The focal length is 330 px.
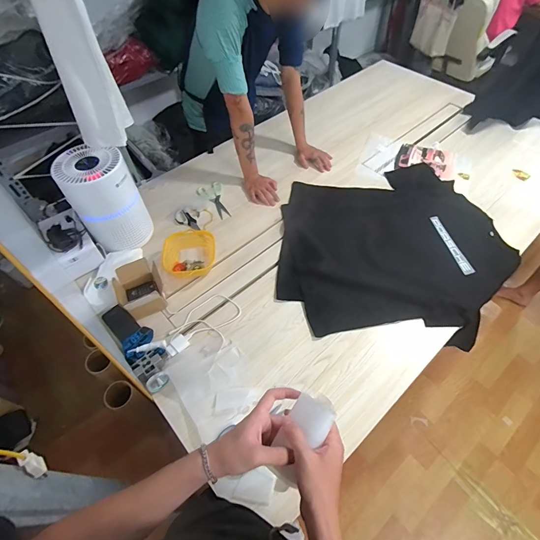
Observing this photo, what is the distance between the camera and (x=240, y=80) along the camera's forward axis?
1.096 meters

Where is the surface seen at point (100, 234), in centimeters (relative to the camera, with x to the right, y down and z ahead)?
(-54.4, -11.5, 105.2)

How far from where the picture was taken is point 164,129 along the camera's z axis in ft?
7.651

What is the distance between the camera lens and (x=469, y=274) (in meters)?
1.049

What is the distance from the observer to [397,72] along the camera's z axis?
196.7 cm

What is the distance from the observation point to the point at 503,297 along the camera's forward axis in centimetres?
188.0

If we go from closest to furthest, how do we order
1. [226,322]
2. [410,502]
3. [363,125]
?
[226,322]
[410,502]
[363,125]

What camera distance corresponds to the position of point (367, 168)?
138.4 centimetres

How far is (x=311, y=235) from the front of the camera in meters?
1.167

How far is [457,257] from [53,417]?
1.856 metres

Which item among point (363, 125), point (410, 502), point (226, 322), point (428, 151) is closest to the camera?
point (226, 322)

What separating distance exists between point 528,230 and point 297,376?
101.4 centimetres

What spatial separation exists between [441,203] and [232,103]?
2.808ft

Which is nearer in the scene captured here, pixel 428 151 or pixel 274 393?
pixel 274 393

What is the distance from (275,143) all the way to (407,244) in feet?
2.354

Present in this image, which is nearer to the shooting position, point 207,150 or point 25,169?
point 25,169

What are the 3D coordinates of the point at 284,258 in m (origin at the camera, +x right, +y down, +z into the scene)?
(0.048, -0.039, 1.115)

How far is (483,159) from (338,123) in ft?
2.206

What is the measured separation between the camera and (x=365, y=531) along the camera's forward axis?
4.078ft

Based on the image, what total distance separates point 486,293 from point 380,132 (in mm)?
951

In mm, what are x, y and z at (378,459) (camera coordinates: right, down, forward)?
(466, 814, 1405)

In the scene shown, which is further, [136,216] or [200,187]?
[200,187]

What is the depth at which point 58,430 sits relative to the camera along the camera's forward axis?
4.960 feet
